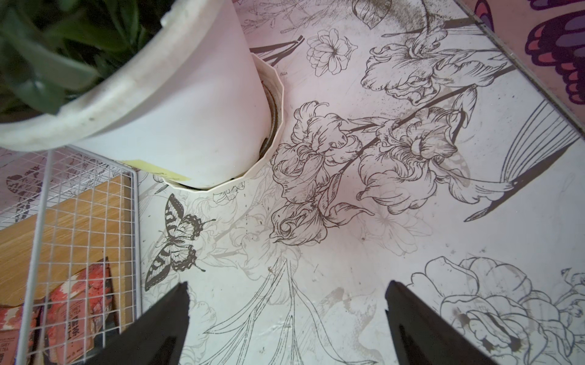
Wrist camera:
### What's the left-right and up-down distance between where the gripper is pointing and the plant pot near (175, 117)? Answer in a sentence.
The gripper is lined up with the plant pot near (175, 117) once it moves 6.3 centimetres left and 6.5 centimetres up.

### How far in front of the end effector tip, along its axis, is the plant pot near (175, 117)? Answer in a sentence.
Ignoring sideways offset, the plant pot near (175, 117) is ahead of the fingertips along the gripper's axis by 5.4 centimetres.

